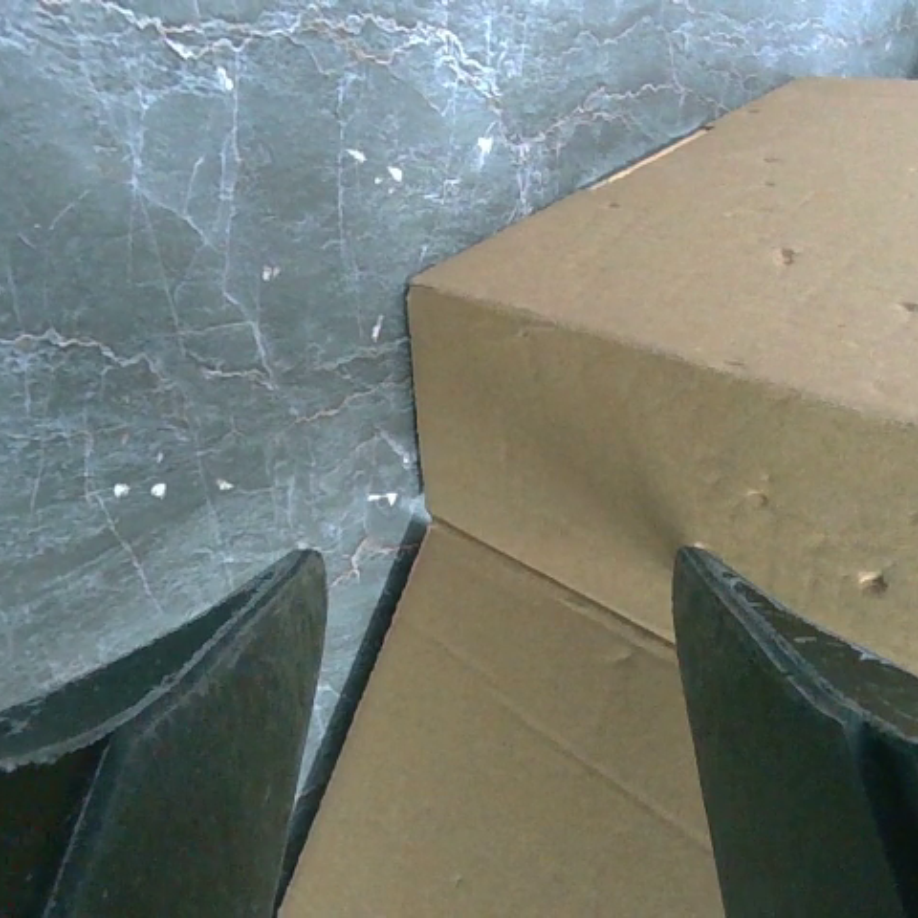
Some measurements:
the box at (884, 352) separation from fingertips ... 7.5 centimeters
